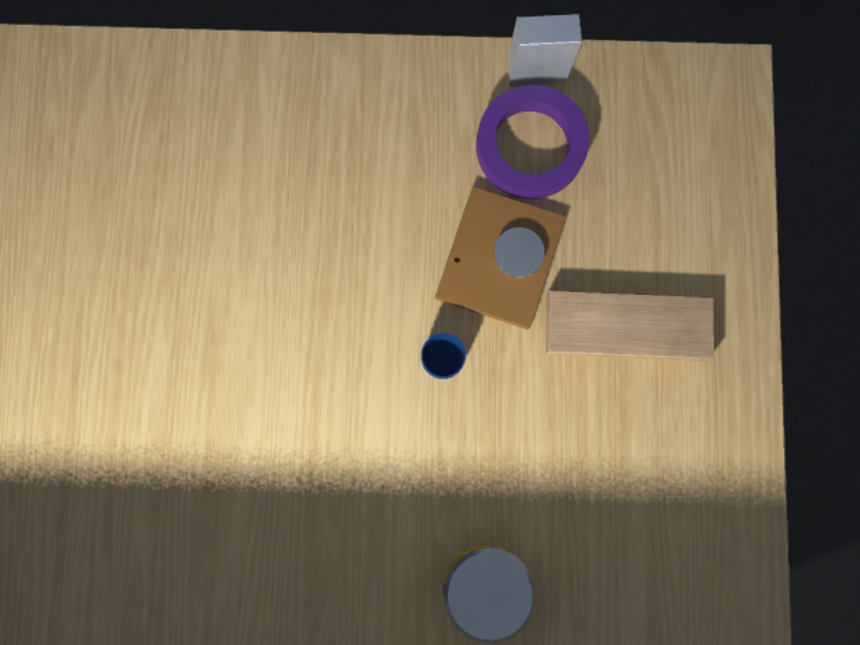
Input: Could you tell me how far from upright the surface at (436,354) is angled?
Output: 90°
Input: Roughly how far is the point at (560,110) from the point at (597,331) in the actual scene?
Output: 0.23 m
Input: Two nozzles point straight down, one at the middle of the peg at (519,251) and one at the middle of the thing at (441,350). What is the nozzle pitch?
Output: 0.13 m
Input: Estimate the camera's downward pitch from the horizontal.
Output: 82°
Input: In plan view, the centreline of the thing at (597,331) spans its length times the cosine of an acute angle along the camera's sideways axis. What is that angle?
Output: 2°
